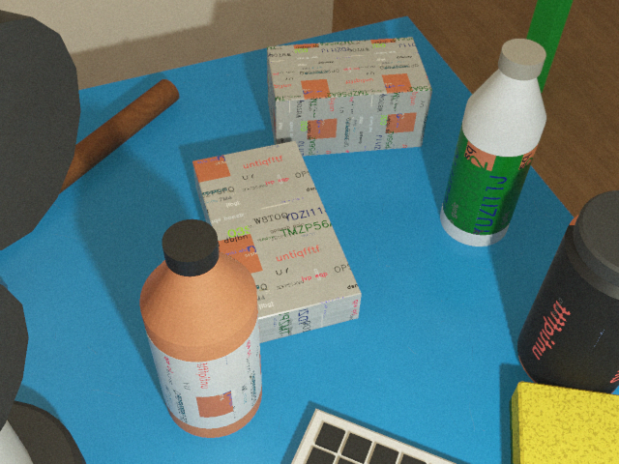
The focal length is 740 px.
how far is the box at (x=348, y=96) from the point at (x=98, y=449) in real life
Reply in plain English.
Estimated: 348 mm.
Estimate the camera's range to the point at (x=512, y=370). Reply in plain English.
Around 554 mm.
Where along the depth axis is the box at (x=348, y=96), counting from the camera? Reply in plain English.
The camera is 644 mm from the box at (x=348, y=96).
Figure out whether the point at (x=148, y=63) or the point at (x=199, y=336) is nearer the camera. Reply in plain English.
The point at (x=199, y=336) is closer.
Estimate depth: the bottle at (x=203, y=333). Reply in plain English.
419 mm from the camera.
How far into the scene is the point at (x=98, y=449), counting from the camera? Reply in plain English.
The point at (x=98, y=449) sits about 507 mm away.
